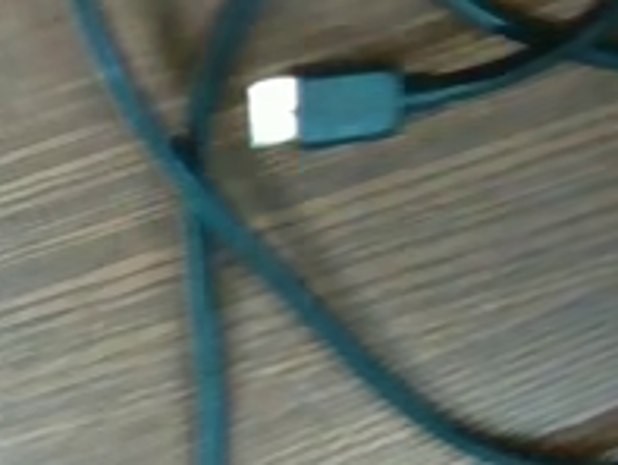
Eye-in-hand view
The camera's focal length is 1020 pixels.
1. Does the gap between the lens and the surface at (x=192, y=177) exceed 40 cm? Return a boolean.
False
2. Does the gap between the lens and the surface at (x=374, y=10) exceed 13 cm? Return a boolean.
True
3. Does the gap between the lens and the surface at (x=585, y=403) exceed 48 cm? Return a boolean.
False
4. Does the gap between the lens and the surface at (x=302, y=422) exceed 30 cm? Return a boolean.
False
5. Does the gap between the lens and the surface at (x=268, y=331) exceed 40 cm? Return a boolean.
False
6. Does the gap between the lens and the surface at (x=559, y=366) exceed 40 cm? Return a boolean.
False
